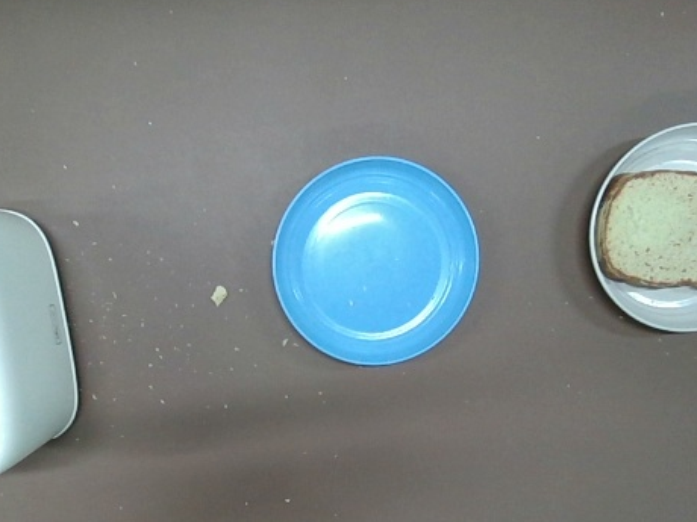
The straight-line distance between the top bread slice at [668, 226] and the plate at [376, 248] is 28.1 centimetres.
